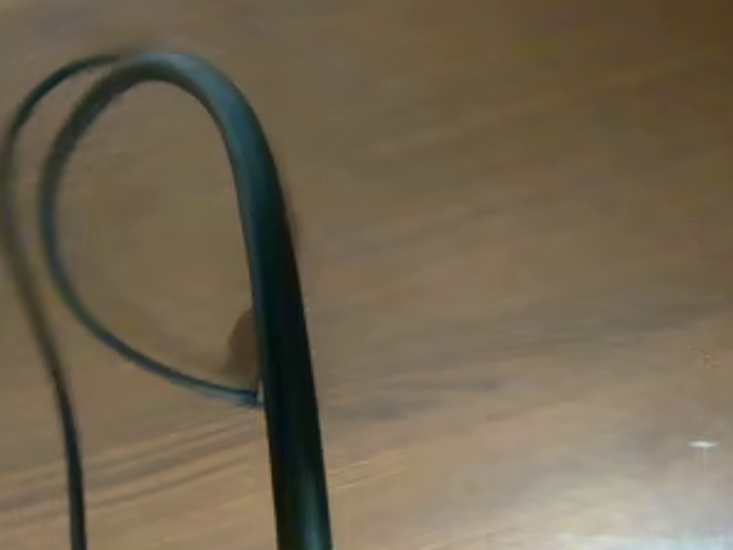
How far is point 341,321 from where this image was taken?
1.397 ft

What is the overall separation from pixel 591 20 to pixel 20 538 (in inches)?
16.27

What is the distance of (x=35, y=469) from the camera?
409 mm

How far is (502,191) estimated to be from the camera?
43.8 centimetres

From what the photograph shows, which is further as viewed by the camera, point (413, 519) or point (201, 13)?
point (201, 13)

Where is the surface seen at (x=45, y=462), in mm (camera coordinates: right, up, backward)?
(-171, -100, -410)

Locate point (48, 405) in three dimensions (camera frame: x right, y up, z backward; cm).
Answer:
(-17.0, -7.0, -41.4)

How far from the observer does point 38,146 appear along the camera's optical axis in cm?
43.1

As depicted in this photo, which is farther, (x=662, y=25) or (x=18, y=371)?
(x=662, y=25)

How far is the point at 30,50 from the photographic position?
0.437 metres

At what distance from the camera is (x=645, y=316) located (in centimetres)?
43.4

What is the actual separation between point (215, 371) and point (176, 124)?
0.443 feet

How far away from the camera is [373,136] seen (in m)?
0.439

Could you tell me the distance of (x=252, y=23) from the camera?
44.4cm

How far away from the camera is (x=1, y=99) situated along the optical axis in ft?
1.420

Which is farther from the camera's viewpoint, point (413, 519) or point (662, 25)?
point (662, 25)

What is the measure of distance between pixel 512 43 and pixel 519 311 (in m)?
0.146

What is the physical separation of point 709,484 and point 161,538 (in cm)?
29.1

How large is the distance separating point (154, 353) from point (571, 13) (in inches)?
11.43

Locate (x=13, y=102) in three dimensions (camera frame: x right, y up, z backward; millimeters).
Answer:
(-192, 94, -433)

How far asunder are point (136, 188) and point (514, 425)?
238 mm
